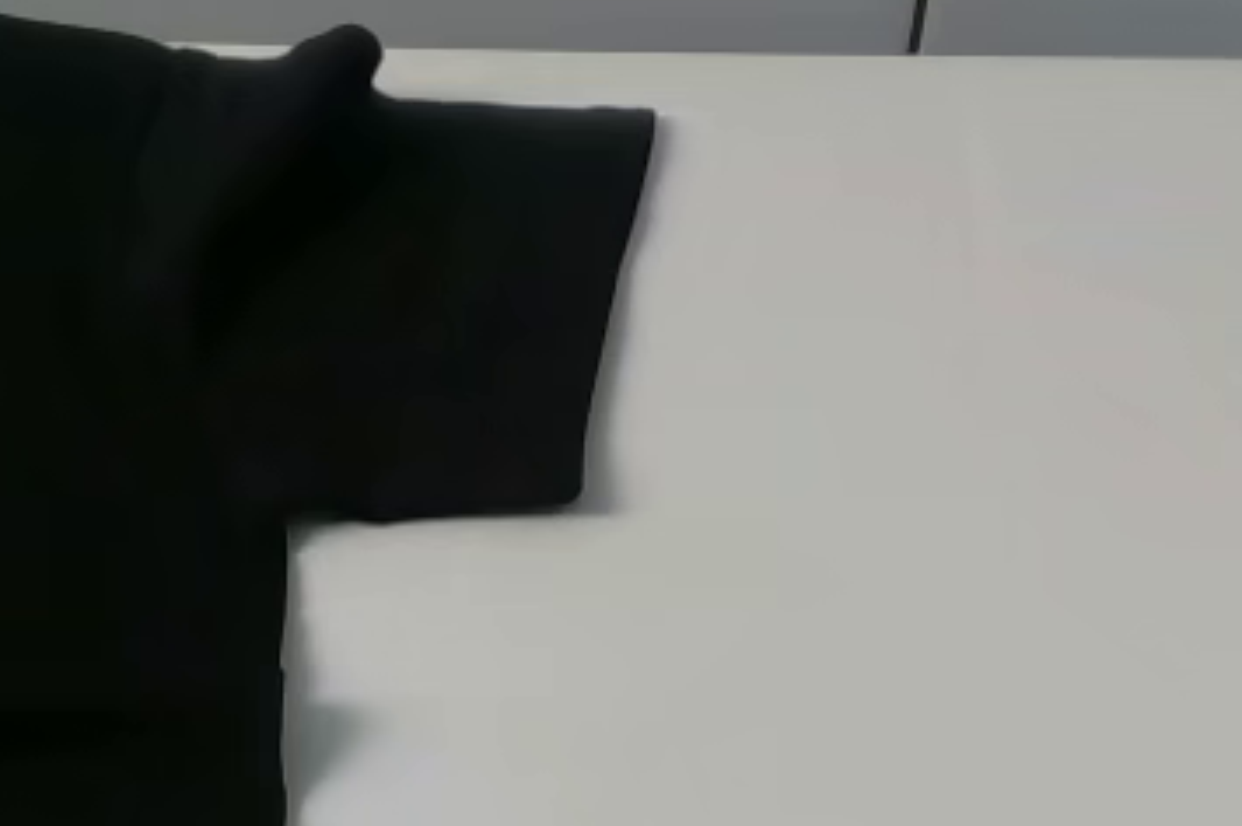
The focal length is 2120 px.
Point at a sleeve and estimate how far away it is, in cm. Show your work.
Pixel: (386, 278)
Edge pixels: (148, 235), (607, 331)
Size in pixels = sqrt((607 - 148)**2 + (331 - 235)**2) = 469 px
Actual size ~ 12.9 cm
Depth = focal length * actual size / size in pixels = 2120 * 12.9 / 469 = 58.3 cm
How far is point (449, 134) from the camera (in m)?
0.643
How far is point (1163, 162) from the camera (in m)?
0.647
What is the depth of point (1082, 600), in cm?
51.9
